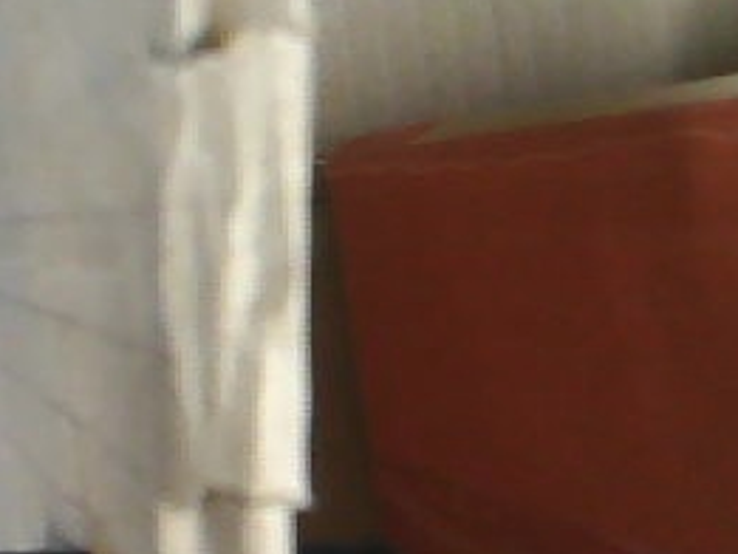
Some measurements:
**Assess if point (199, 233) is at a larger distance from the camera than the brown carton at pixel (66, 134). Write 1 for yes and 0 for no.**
0

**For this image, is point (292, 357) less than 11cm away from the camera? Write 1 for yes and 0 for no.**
1

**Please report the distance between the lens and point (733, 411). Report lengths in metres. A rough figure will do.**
roughly 0.17m

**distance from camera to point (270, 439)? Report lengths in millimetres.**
roughly 74mm

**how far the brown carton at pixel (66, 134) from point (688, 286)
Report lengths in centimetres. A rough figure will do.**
roughly 9cm

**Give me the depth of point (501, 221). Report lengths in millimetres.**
roughly 206mm

